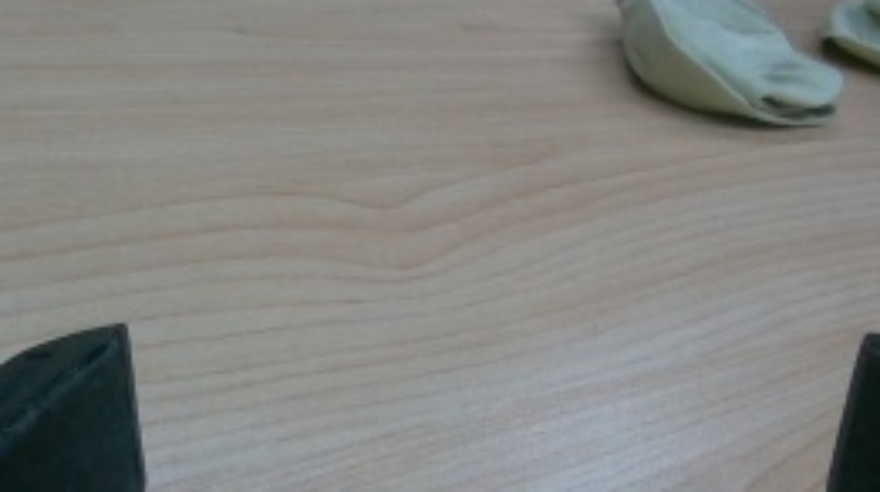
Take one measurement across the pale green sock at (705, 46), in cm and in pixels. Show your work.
True size ≈ 8.8 cm
Opposite edges: (617, 6), (832, 104)
Size in pixels = √((832 - 617)² + (104 - 6)²) = 236 px
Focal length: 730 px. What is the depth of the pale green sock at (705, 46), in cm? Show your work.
Distance from the camera = focal length × true size / size in pixels = 730 × 8.8 / 236 = 27.2 cm
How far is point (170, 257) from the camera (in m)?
0.181
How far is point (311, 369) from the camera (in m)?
0.164
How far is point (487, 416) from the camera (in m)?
0.162
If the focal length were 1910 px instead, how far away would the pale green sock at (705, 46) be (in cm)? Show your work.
Distance from the camera = focal length × true size / size in pixels = 1910 × 8.8 / 236 = 71.2 cm
